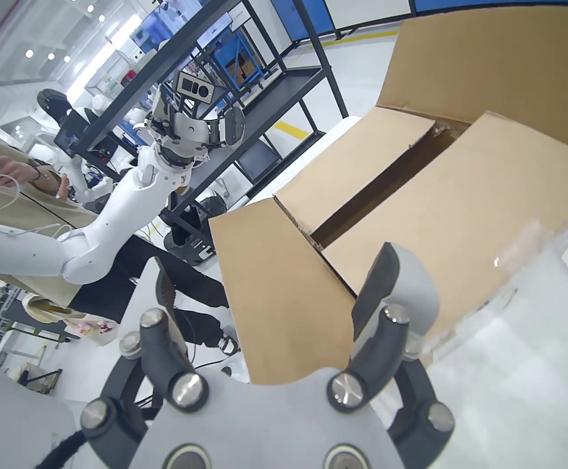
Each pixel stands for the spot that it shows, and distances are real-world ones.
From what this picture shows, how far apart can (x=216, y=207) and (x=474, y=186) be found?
1384 millimetres

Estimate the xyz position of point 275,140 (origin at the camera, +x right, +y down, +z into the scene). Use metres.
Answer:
(-0.036, -0.887, 2.028)

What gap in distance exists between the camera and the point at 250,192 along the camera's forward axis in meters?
1.207

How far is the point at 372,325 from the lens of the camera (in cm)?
7.4

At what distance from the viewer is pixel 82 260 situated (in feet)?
1.545

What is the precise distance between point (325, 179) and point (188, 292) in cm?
86.1

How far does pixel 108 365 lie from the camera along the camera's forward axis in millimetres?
1729

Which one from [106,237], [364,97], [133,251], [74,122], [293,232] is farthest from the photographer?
[364,97]

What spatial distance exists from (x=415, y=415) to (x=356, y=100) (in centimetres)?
208.1

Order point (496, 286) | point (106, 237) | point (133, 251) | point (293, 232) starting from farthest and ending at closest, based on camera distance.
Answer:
point (133, 251)
point (106, 237)
point (293, 232)
point (496, 286)

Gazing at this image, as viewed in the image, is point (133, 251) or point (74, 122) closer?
point (133, 251)

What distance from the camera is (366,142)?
320mm

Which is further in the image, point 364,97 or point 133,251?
point 364,97

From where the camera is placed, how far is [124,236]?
19.51 inches

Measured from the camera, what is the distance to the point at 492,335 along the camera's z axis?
250 millimetres

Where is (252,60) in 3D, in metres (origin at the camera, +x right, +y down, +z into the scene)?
(-0.366, -2.445, 2.895)

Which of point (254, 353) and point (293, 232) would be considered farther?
point (293, 232)

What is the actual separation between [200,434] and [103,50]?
16.952 ft

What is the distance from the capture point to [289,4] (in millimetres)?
2483

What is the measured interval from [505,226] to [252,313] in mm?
235

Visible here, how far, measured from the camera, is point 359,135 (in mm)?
337

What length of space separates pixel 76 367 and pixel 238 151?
8.913 feet

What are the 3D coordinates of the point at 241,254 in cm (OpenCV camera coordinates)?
(-4.8, 2.6, 27.6)
